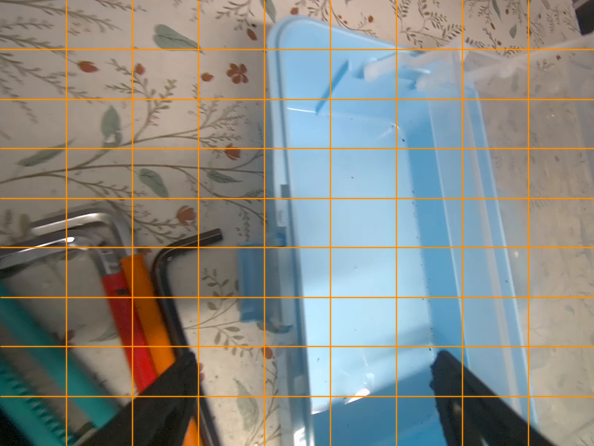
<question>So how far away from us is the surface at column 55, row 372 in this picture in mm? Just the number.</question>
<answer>134</answer>
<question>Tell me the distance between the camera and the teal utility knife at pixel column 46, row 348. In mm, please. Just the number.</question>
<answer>134</answer>
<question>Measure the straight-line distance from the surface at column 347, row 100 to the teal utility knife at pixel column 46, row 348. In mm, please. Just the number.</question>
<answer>236</answer>
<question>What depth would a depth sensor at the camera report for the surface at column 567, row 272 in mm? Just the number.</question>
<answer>293</answer>
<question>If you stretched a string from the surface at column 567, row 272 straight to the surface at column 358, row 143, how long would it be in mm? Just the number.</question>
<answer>325</answer>
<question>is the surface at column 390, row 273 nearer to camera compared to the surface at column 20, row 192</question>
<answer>nope</answer>
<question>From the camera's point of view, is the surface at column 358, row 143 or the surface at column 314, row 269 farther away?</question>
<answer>surface at column 358, row 143</answer>
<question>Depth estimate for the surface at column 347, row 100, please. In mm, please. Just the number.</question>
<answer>203</answer>
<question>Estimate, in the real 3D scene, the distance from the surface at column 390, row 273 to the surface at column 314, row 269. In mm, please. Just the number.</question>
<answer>71</answer>
